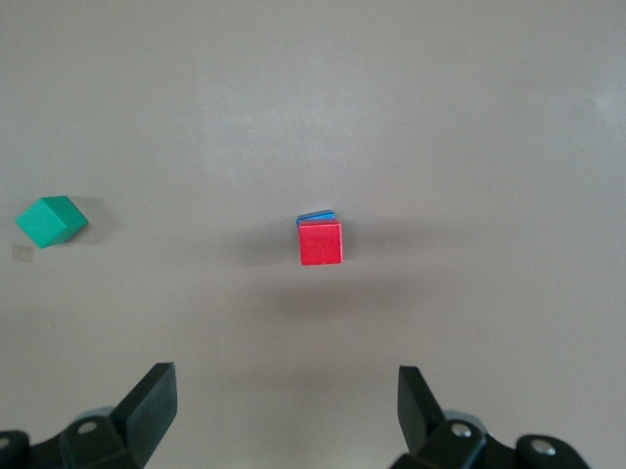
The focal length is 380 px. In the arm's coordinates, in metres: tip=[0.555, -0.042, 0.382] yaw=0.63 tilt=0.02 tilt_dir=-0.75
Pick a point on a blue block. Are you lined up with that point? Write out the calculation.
Blue block: pixel (327, 214)
Going straight down, the gripper lands at: (302, 253)
Offset right in the picture ≈ 0.031 m
Offset up in the picture ≈ 0.041 m
Picture right, in the arm's axes = (cos(yaw), sin(yaw)) = (cos(0.63), sin(0.63)) = (0.808, 0.589)
Picture up, in the arm's axes = (-sin(yaw), cos(yaw)) = (-0.589, 0.808)
Move = offset right · picture right + offset up · picture up = 0.031 · (0.808, 0.589) + 0.041 · (-0.589, 0.808) = (0.001, 0.051) m
Target = tip + move = (0.555, -0.042) + (0.001, 0.051) = (0.556, 0.009) m
Length of the move = √(0.001² + 0.051²) = 0.051 m
Lined up (within 0.02 m)? 0.051 ≥ 0.02, so no
